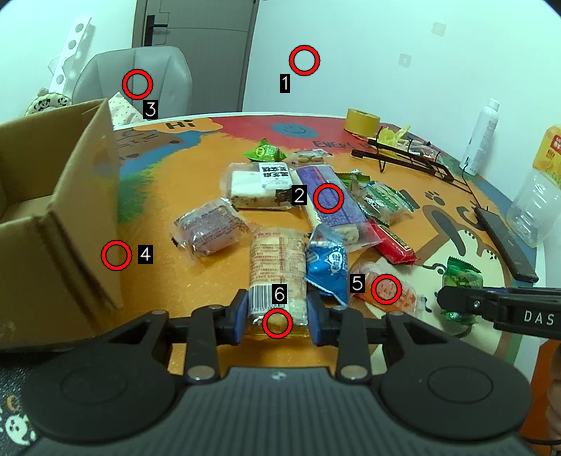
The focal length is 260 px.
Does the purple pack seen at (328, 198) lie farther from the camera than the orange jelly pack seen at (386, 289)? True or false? True
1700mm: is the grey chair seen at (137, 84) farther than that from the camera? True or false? False
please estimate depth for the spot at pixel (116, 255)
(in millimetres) 148
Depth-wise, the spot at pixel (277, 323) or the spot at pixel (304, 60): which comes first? spot at pixel (277, 323)
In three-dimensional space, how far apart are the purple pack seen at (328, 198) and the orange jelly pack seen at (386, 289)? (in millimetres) 105
